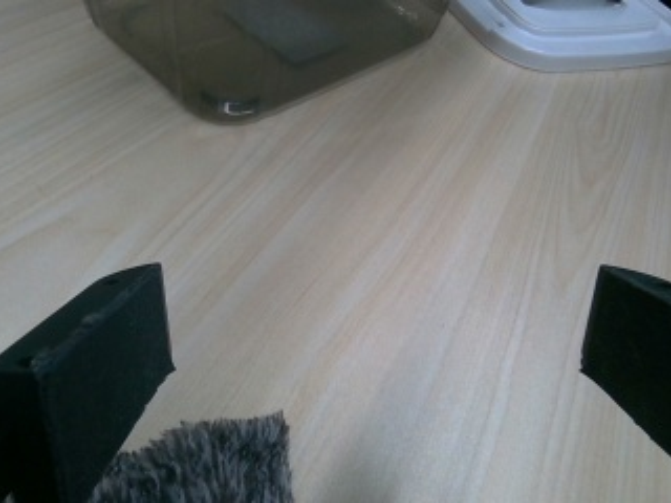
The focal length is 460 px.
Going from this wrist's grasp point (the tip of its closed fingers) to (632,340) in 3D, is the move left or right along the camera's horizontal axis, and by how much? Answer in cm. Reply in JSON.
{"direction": "right", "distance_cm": 4.0}

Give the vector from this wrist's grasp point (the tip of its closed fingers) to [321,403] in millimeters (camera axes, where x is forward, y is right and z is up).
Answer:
(39, -14, -43)

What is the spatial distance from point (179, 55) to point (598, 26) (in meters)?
0.332

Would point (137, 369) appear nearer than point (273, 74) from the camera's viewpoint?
Yes

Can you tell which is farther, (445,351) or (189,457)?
(445,351)

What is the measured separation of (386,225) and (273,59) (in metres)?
0.091

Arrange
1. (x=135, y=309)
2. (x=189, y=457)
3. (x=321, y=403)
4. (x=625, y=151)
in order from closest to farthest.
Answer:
(x=135, y=309) → (x=189, y=457) → (x=321, y=403) → (x=625, y=151)

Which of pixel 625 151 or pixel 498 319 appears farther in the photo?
pixel 625 151

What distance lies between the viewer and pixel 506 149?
26.0 cm

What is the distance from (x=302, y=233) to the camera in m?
0.194

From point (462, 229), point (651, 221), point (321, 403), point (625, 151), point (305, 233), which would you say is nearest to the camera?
point (321, 403)

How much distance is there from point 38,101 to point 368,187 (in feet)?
0.516

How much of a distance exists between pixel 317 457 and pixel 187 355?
54mm

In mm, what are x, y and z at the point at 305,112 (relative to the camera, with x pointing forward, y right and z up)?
(242, -16, 74)

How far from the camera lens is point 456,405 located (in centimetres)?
16.2

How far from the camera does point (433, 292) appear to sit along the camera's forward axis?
0.621 ft

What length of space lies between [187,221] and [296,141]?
0.237 feet

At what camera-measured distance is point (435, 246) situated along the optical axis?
0.672ft

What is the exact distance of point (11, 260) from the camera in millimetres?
160

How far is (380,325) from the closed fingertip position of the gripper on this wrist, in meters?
0.065

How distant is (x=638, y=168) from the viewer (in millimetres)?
276

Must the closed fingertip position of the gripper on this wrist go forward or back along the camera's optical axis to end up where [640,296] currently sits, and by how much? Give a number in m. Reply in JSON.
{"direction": "back", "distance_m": 0.039}

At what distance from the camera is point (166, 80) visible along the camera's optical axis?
0.732ft

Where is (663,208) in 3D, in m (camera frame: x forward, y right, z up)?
(0.257, 0.187, 0.024)

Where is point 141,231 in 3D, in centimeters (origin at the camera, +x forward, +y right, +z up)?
(17.8, -7.6, 0.8)

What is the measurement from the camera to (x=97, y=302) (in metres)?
0.071

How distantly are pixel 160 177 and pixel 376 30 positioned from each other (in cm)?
14.5
